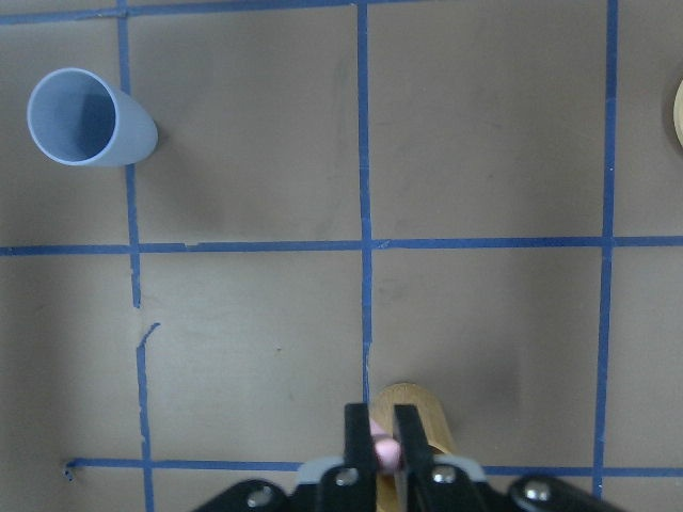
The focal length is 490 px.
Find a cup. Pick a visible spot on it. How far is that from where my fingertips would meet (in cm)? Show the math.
Where the fingertips would meet: at (381, 438), depth: about 16.0 cm
Cup: at (83, 122), depth: about 47.3 cm
Ahead = object depth - fingertip depth = 47.3 - 16.0 = 31.3 cm
Right of the fingertips: about -26.5 cm
Down from the fingertips: about -18.6 cm
Distance = sqrt(ahead^2 + right^2 + down^2) = sqrt(31.3^2 + (-26.5)^2 + (-18.6)^2) = 45.0 cm
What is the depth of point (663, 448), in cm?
50.5
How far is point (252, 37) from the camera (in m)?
0.491
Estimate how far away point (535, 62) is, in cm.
47.5
